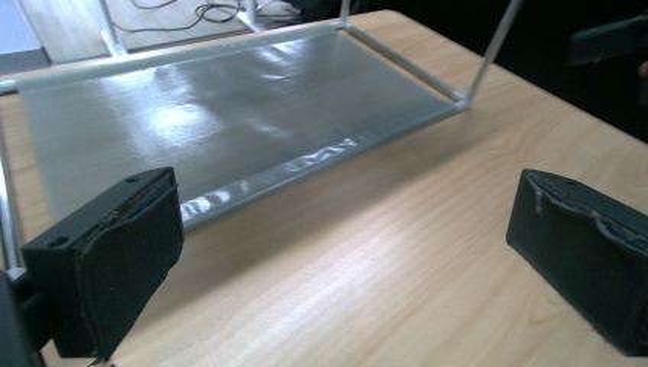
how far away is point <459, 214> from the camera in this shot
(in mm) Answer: 306 millimetres
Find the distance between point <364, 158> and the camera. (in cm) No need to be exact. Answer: 34 centimetres
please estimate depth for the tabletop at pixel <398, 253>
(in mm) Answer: 270 millimetres
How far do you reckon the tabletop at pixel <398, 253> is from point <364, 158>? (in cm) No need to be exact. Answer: 11 centimetres
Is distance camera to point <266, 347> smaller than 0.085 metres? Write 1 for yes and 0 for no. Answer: 0
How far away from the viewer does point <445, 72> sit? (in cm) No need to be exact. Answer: 50 centimetres
